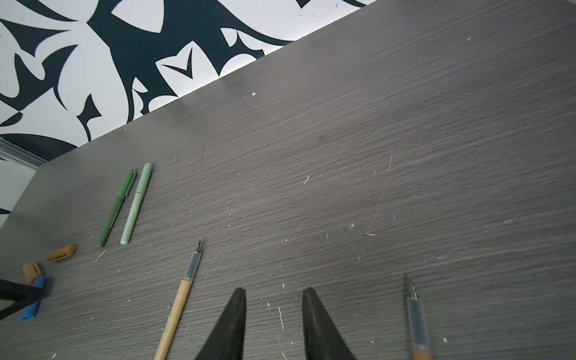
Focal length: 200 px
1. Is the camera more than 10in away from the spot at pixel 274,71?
Yes
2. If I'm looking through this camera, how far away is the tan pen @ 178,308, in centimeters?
~22.0cm
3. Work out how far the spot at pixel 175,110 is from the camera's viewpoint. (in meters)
~0.458m
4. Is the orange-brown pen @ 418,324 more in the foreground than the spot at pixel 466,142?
Yes
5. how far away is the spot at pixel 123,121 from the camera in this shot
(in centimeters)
~56.9cm
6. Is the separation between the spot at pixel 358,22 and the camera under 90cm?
Yes
